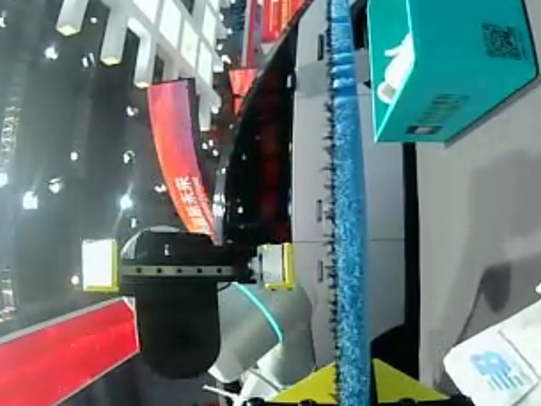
[request] Check whether point column 171, row 353 lies at a greater depth than point column 469, row 39. (yes/no)
[reply] no
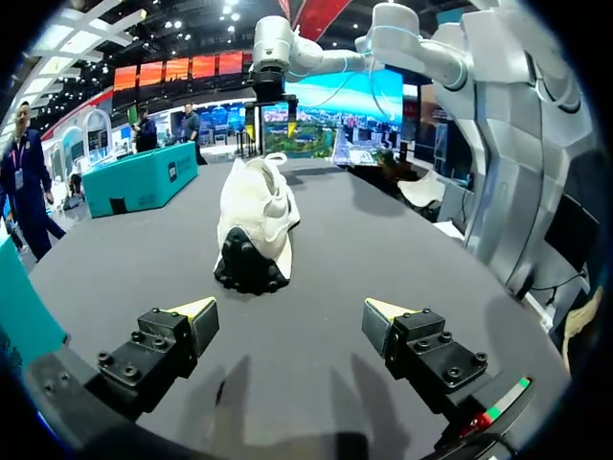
[request] Check whether point column 172, row 103 lies at a greater depth than point column 272, row 294. (yes/no)
[reply] yes
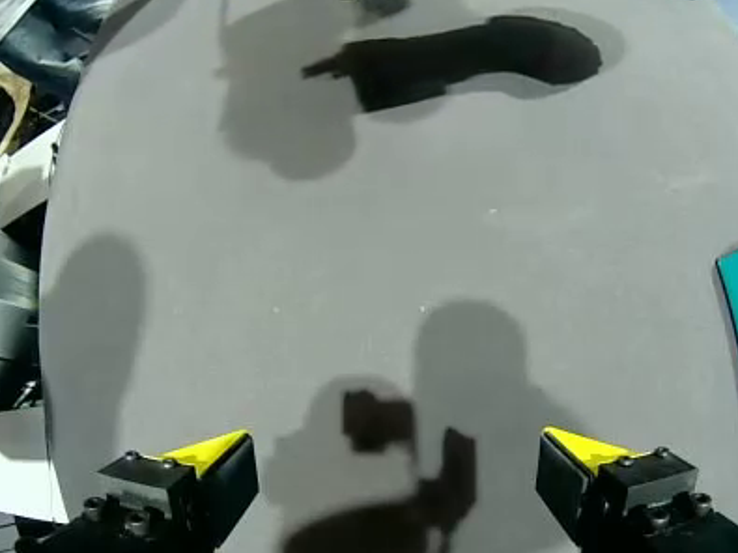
[request] Check whether point column 481, row 157 lies at a greater depth than point column 413, row 524. (yes/no)
[reply] yes
